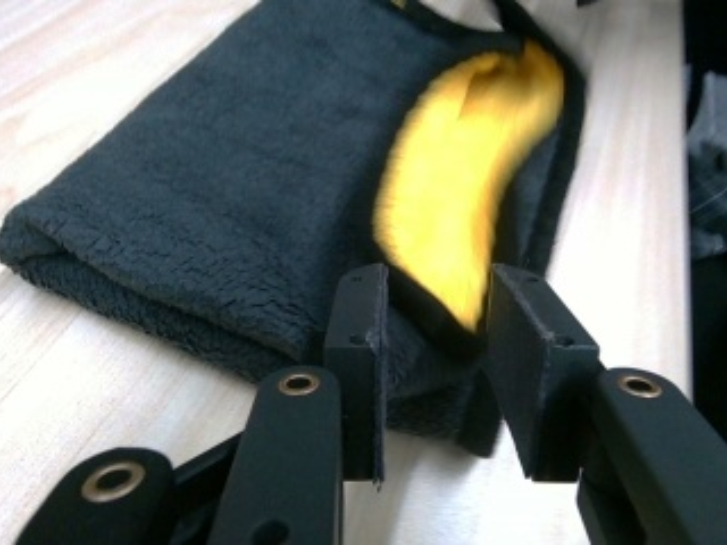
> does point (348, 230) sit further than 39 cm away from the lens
No
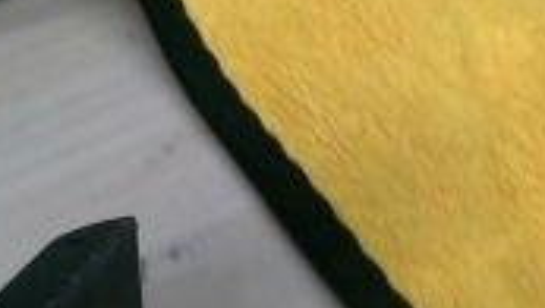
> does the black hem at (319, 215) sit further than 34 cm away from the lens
No
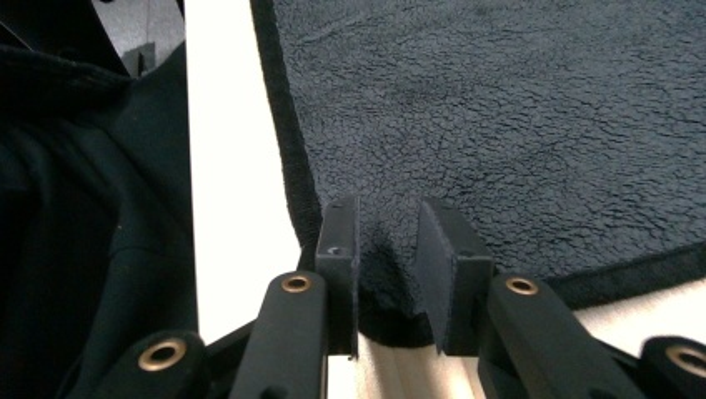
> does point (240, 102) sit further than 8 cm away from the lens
Yes
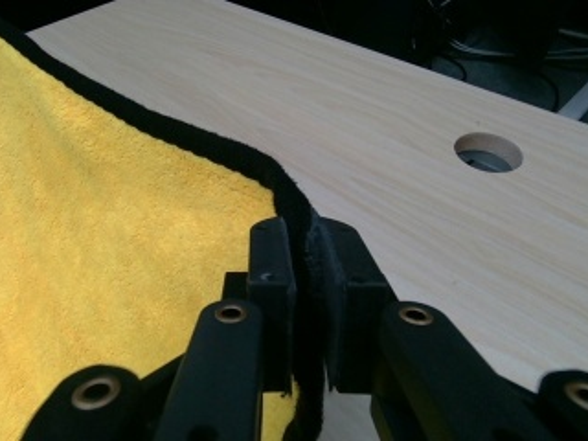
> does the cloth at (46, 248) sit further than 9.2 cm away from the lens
Yes
